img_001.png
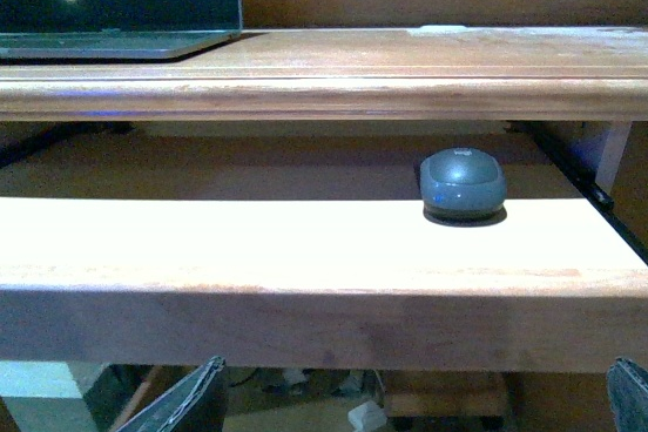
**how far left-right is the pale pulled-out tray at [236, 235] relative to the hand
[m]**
0.095 metres to the left, roughly.

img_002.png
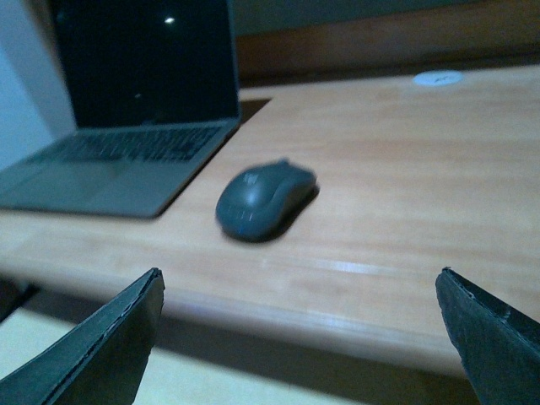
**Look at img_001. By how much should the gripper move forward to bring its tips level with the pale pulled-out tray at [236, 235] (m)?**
0.187 metres forward.

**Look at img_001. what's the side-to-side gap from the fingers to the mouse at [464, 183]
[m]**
Should be 0.046 metres to the right.

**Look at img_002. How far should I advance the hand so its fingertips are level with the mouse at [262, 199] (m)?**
Approx. 0.145 metres.

